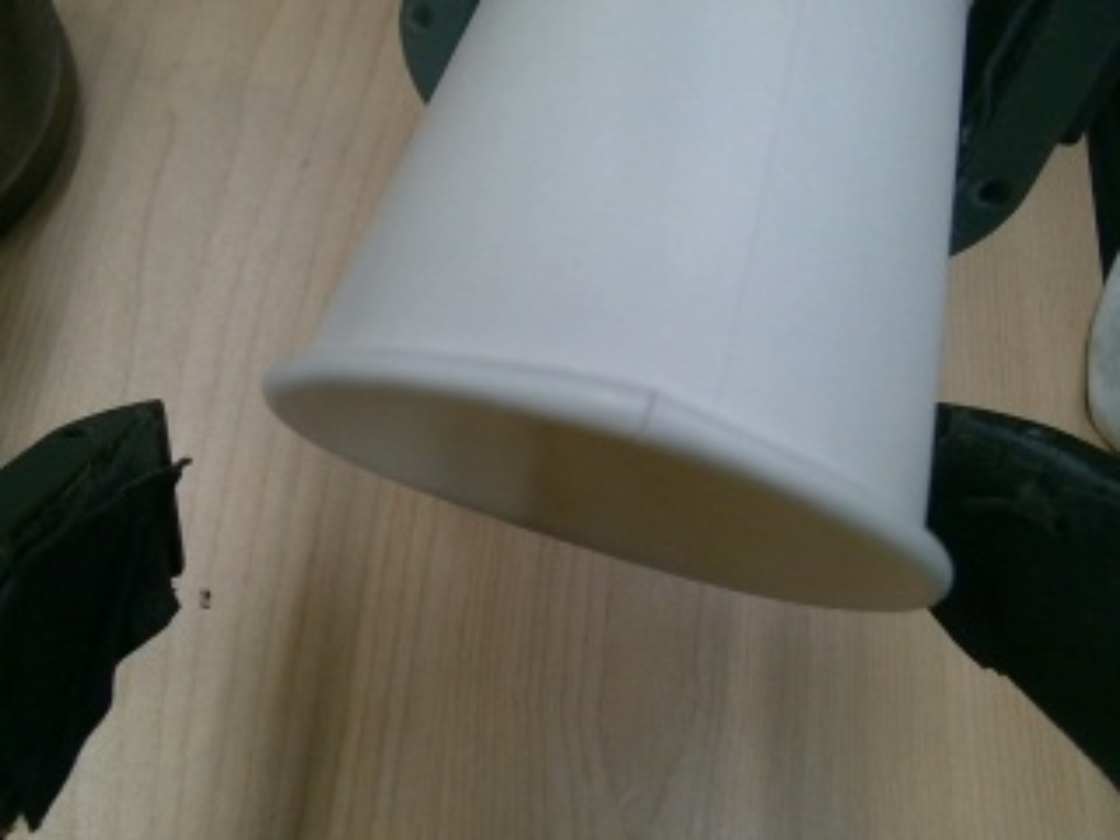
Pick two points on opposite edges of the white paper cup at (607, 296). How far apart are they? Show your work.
True size ≈ 5.2 cm
Opposite edges: (340, 289), (941, 305)
Apparent size = √((941 − 340)² + (305 − 289)²) = 601 px
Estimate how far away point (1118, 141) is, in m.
0.23
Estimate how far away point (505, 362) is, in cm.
5.5
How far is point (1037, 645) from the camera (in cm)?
6.5
